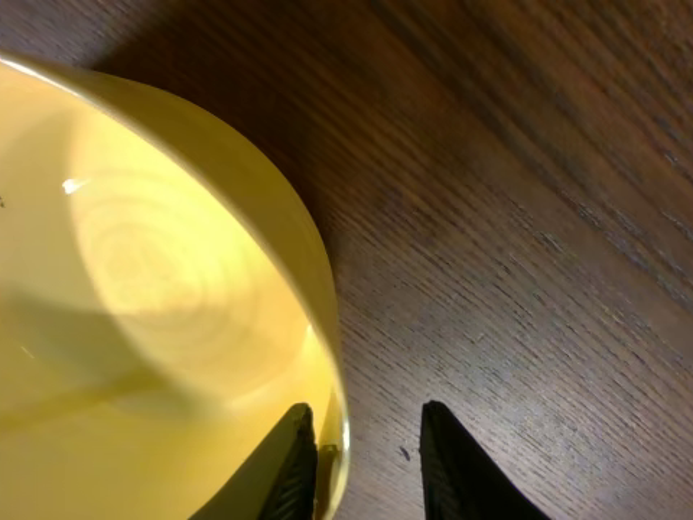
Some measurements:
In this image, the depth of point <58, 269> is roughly 13.1cm.
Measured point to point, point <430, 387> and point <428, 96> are 7.7cm apart.
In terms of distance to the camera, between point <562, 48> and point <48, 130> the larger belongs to point <48, 130>.
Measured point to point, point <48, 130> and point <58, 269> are 4.1cm apart.
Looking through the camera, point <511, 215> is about 10.3cm away.
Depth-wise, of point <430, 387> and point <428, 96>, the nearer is point <428, 96>.
